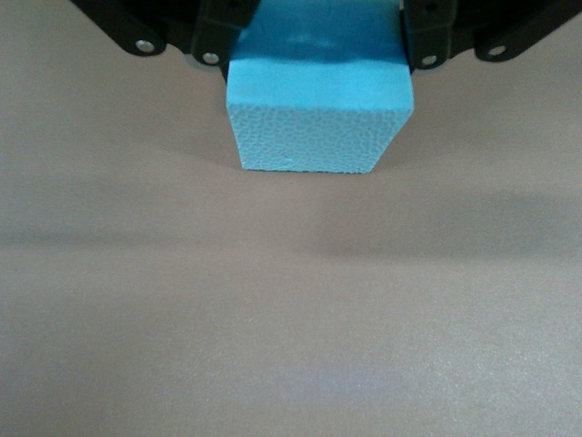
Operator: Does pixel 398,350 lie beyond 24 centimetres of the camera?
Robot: No.
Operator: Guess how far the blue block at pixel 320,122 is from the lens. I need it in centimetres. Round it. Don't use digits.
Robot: Eleven centimetres.
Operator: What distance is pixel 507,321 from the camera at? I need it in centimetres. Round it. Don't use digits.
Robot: Fifteen centimetres.
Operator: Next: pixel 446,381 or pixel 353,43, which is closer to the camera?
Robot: Pixel 353,43.
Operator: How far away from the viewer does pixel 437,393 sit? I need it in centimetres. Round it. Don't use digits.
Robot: Fourteen centimetres.
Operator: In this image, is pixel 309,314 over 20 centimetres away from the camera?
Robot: No.
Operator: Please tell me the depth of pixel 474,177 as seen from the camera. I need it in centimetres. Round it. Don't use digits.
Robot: Sixteen centimetres.
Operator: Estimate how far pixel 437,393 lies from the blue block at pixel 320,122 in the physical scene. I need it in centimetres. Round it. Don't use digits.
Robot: Twelve centimetres.
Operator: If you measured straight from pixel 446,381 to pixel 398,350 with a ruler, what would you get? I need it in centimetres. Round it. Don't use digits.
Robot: Two centimetres.
